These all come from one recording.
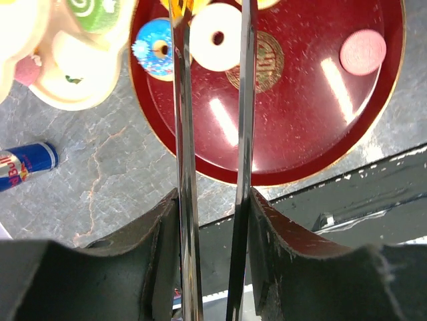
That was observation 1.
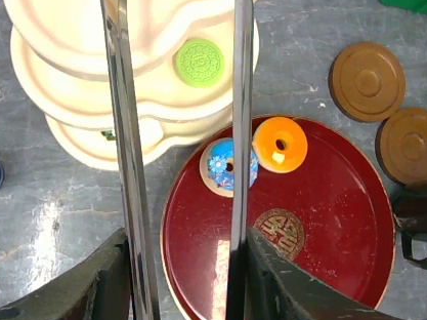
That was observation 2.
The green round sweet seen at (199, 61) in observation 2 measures 1.8 inches across.
